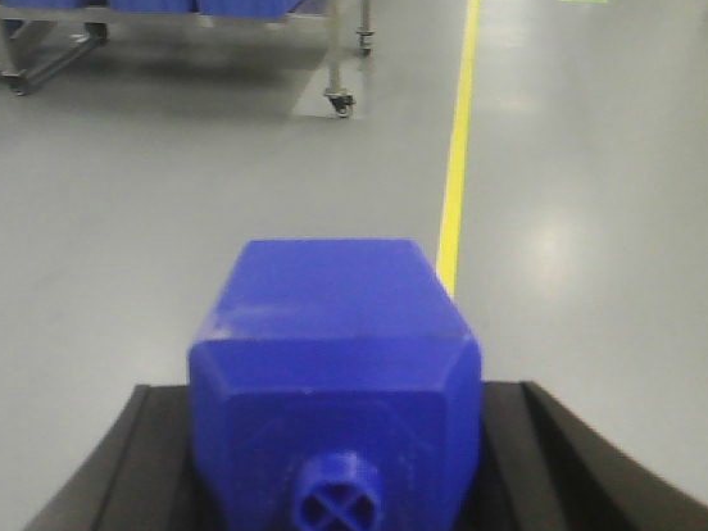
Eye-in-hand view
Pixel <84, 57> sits 3.04 meters from the camera.
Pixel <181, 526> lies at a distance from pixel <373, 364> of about 0.03 meters.
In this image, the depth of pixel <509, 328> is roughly 1.52 meters.
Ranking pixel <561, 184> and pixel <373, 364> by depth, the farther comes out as pixel <561, 184>.
